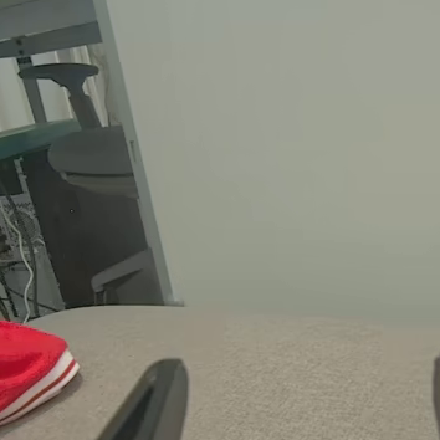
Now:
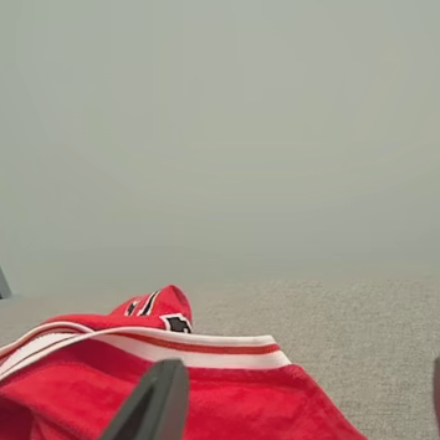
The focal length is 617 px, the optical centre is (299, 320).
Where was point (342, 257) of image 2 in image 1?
out of view
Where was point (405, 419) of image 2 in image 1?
out of view
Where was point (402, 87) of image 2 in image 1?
out of view
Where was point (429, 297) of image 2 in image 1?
out of view
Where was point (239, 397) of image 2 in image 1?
out of view
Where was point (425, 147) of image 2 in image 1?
out of view
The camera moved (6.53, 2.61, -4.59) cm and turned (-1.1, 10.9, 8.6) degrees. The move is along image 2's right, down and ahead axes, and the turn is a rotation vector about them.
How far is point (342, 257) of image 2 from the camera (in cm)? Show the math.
In image 1: out of view, so can't triangulate
Depth ≈ 84.8 cm
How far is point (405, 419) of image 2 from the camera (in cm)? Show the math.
In image 1: out of view, so can't triangulate
Depth ≈ 31.6 cm
